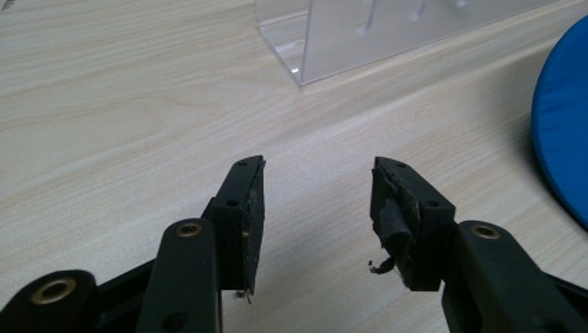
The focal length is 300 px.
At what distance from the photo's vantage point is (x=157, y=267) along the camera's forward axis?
2.28 inches

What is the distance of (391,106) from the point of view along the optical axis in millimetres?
177

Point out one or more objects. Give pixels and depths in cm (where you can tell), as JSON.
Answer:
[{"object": "blue cap", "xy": [562, 139], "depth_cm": 15.9}, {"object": "clear plastic rack", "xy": [387, 35]}]

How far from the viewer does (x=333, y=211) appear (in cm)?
13.8

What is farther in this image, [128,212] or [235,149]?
[235,149]

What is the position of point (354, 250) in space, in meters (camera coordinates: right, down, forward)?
(0.027, 0.036, 0.129)

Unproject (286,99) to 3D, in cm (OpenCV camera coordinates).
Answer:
(-0.4, -3.9, 17.4)

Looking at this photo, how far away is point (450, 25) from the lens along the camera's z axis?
0.201 meters

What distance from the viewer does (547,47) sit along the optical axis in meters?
0.219

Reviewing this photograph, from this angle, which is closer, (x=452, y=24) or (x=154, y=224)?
(x=154, y=224)

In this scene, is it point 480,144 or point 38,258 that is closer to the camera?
point 38,258

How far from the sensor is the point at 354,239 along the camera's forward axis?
0.132 meters

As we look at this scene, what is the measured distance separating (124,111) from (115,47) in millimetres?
56

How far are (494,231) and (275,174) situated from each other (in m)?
0.096

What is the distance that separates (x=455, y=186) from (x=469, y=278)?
0.331 ft

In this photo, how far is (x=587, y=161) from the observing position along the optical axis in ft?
0.514

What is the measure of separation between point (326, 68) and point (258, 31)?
62 mm

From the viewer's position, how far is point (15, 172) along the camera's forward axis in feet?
0.451
